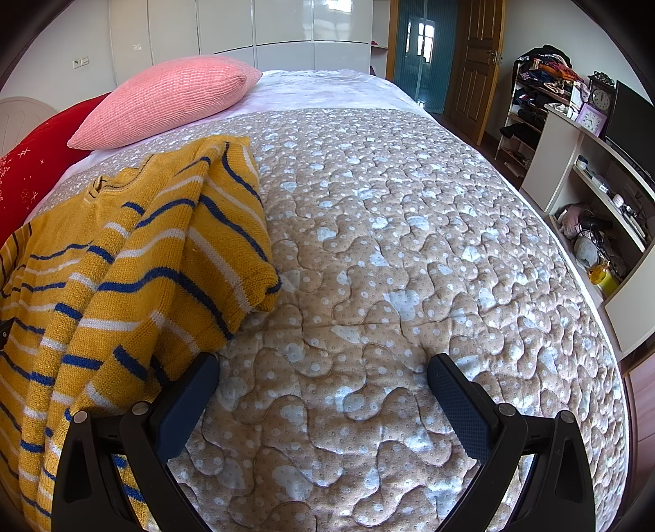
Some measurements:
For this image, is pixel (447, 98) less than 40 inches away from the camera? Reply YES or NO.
NO
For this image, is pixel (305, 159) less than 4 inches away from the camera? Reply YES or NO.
NO
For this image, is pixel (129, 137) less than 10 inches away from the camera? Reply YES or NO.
NO
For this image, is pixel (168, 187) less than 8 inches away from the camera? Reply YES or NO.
YES
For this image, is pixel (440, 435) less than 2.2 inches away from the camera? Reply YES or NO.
NO
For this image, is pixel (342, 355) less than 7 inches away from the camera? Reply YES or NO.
YES
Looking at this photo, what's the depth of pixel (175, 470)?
2.9 inches
